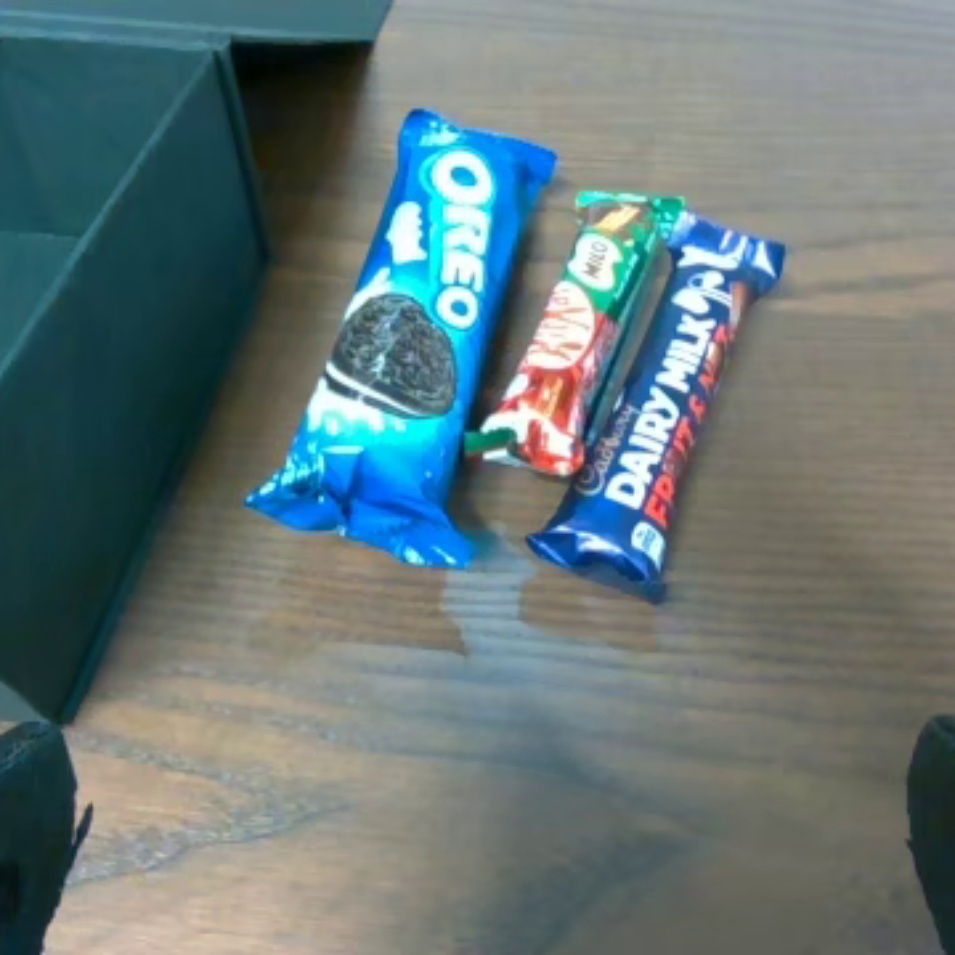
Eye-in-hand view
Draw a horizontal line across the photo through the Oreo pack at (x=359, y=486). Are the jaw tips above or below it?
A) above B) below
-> B)
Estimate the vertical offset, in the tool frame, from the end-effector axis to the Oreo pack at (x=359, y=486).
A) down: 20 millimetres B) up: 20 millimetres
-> A)
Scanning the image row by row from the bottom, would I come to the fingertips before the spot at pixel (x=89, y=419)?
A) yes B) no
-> A)
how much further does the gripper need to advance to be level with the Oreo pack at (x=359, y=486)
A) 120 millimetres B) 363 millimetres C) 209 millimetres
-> A)
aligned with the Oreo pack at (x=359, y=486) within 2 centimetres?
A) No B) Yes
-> A)
